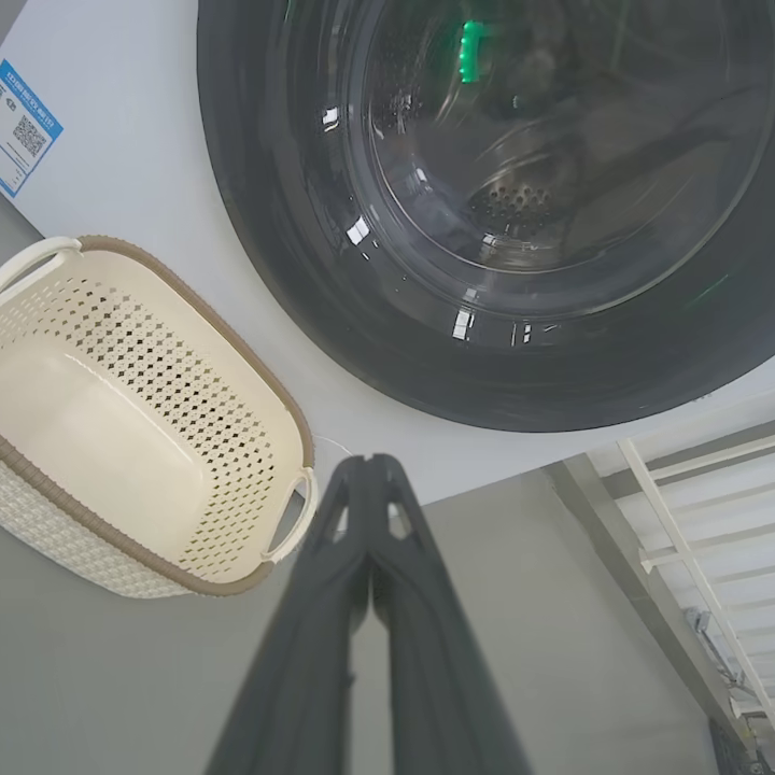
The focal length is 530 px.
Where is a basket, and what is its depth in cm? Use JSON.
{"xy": [112, 428], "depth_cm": 50.5}
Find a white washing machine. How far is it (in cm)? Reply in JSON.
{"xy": [548, 219], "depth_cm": 42.3}
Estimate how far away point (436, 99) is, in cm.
39.9
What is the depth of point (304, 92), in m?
0.361
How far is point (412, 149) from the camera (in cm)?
41.9
